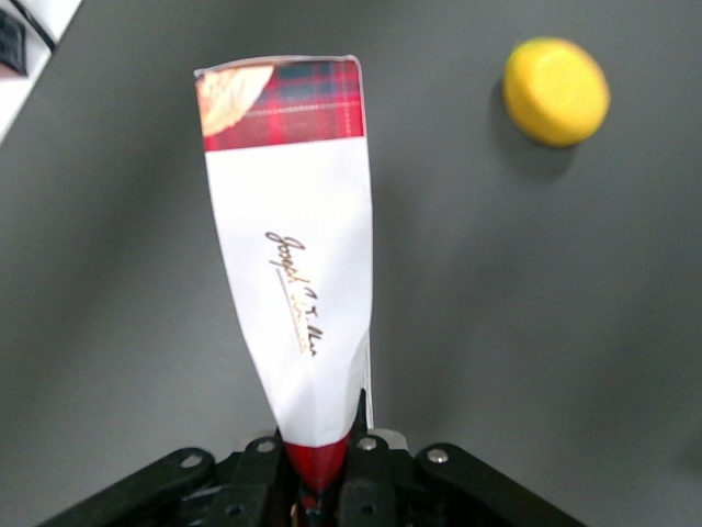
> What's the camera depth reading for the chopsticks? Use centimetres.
No chopsticks in view, so I can't say.
> the point at (581,432) further than 20 centimeters from cam
yes
> How far are the point at (11,315) and the point at (665,233) from each other? Use centimetres.
approximately 52.3 centimeters
